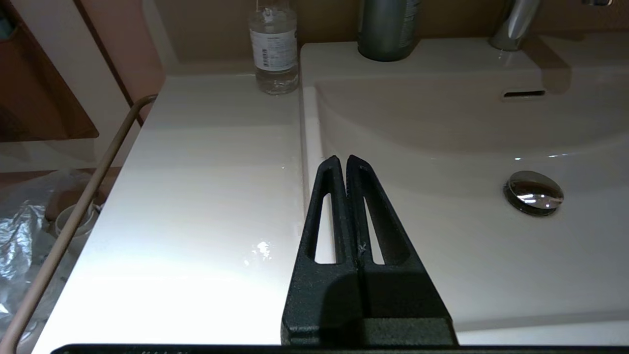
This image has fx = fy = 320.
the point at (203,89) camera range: 0.51 m
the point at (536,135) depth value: 0.46 m
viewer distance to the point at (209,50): 0.50 m
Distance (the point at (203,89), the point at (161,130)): 0.11 m
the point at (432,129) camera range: 0.46 m
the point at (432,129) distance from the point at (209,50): 0.37 m
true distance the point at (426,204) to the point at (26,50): 0.62 m
